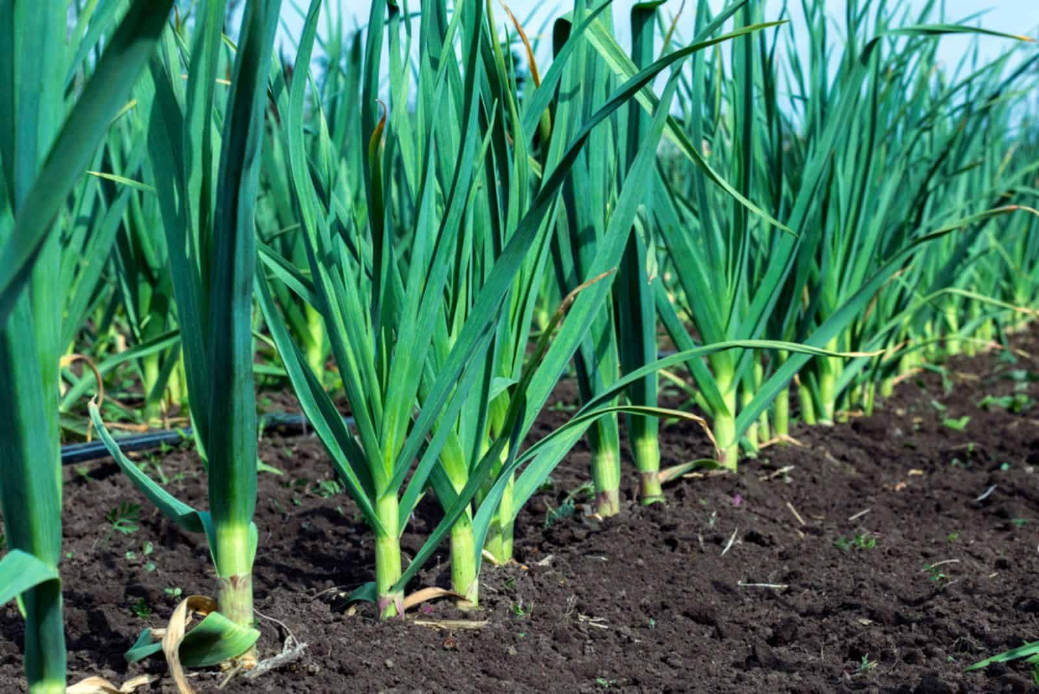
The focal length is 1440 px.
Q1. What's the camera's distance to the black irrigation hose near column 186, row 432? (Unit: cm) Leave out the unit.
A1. 183.8

